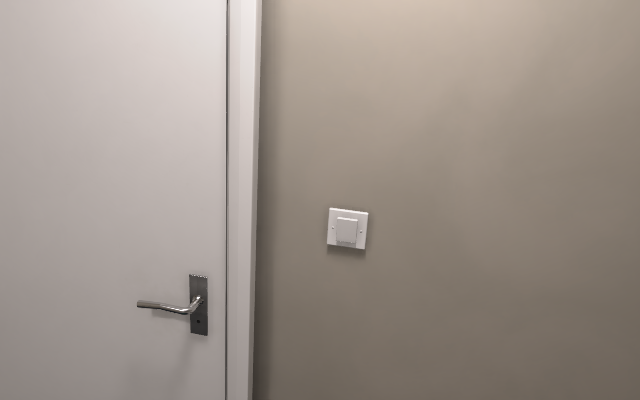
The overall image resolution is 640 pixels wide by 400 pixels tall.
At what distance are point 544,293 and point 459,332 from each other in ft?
0.659

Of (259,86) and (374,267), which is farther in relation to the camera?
(374,267)

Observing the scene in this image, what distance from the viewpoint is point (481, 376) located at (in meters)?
1.198

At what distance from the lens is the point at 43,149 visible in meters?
1.120

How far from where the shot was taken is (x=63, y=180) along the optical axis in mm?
1135

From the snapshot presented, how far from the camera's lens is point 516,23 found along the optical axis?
3.123 feet

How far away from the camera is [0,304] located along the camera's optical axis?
1289 mm

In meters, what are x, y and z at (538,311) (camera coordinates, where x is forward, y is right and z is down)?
(1.120, 0.465, 0.237)

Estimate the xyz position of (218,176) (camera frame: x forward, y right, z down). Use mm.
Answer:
(1055, -204, -47)

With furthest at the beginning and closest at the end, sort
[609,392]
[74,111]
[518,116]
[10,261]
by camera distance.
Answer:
[10,261] → [609,392] → [74,111] → [518,116]

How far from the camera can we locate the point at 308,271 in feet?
3.948

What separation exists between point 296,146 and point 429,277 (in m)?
0.405

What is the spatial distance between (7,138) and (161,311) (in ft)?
1.640

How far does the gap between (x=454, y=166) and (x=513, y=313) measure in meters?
0.353

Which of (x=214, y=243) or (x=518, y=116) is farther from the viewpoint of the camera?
(x=214, y=243)

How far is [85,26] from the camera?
1.012 meters

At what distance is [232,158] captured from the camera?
1022 millimetres

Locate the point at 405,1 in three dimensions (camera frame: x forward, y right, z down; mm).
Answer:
(978, 159, -369)

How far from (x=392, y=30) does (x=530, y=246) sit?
51.7 centimetres

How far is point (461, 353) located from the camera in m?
1.190

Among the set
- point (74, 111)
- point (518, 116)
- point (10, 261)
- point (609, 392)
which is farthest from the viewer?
point (10, 261)

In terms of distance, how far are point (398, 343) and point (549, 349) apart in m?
0.326

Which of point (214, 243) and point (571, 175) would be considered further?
point (214, 243)
